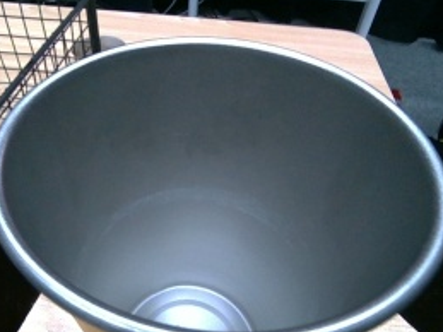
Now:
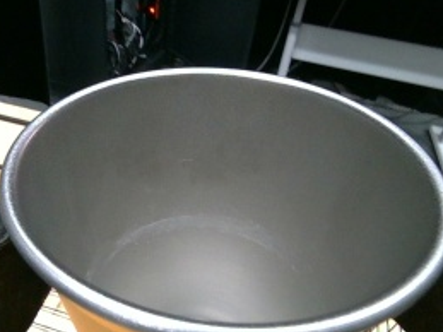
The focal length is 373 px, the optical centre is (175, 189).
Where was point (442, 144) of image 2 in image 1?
hidden
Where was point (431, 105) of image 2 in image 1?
[341, 20]
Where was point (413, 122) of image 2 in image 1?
hidden
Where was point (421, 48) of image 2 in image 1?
out of view
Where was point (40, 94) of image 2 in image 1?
out of view
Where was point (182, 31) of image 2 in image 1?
out of view
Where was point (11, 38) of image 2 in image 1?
out of view
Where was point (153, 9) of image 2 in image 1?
out of view
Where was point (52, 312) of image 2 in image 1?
out of view
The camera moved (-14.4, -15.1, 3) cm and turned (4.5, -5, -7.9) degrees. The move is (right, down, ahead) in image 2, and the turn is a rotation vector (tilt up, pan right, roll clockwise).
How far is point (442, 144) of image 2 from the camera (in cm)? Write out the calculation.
In image 1: hidden, so can't triangulate
Depth by eye ≈ 152.5 cm
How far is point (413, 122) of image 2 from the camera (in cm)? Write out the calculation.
In image 1: hidden, so can't triangulate
Depth by eye ≈ 173.4 cm
